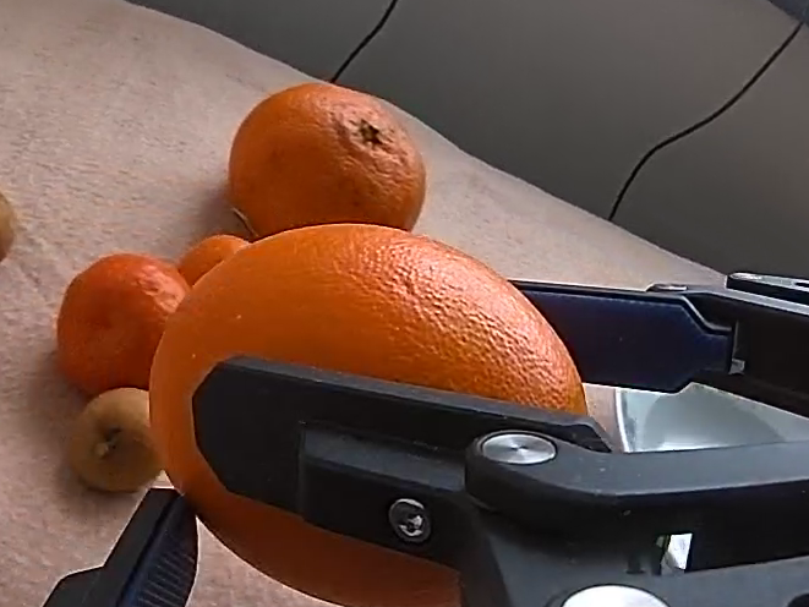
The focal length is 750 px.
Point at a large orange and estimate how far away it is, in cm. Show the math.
Position in the image: (322, 152)
Opposite edges: (229, 163), (418, 152)
Apparent size = √((418 - 229)² + (163 - 152)²) = 189 px
True size ≈ 6.8 cm
Depth = focal length × true size / apparent size = 750 × 6.8 / 189 = 27.0 cm
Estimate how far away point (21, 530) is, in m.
0.158
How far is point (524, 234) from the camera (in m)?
0.368
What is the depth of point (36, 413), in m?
0.184
